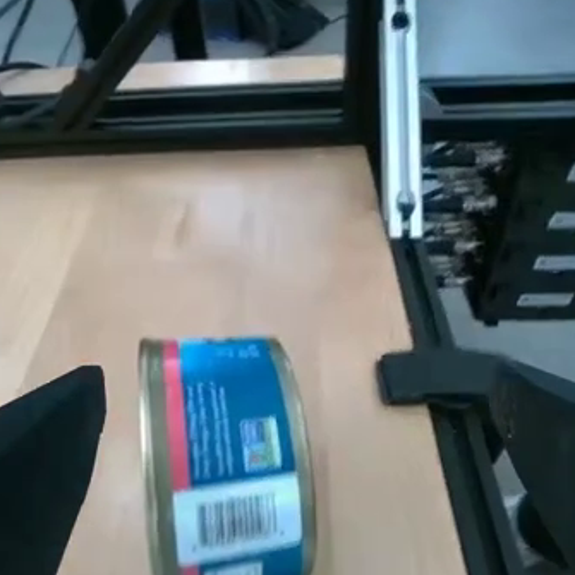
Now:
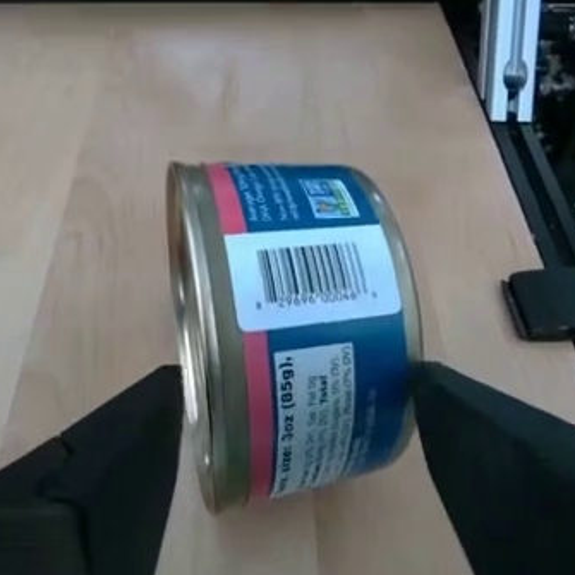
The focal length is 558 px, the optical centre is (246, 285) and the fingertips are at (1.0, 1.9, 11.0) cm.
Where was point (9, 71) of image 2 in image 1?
[21, 210]
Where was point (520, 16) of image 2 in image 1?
[405, 159]
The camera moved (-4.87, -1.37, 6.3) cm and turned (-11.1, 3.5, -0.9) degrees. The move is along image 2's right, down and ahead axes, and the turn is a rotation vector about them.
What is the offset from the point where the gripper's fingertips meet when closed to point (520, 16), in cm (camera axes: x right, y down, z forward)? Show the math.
Same point in image 1: (405, 159)
Lens distortion: small
Without the rotation = (405, 159) rotated by (11.1, -3.5, 0.9) degrees = (381, 44)
Shift in x = 381 − 520 = -139 px
Pixels from centre = 381 − 246 = 135 px
Depth = (focal length × move right − pixels from centre × move ahead) ÷ shift = (558 × (-4.87) − 135 × 6.3) ÷ (-139) = (-2717.46 − 850.5) ÷ (-139) = -3567.96 ÷ (-139) = 25.7 cm
Right of the camera ≈ 12.8 cm
Down from the camera ≈ -12.6 cm
Offset = (right, down, depth) − fingertips = (12.8, -12.6, 25.7) − (1.0, 1.9, 11.0) = (11.8, -14.5, 14.7) cm
Would closing now pinch that exact spot? no
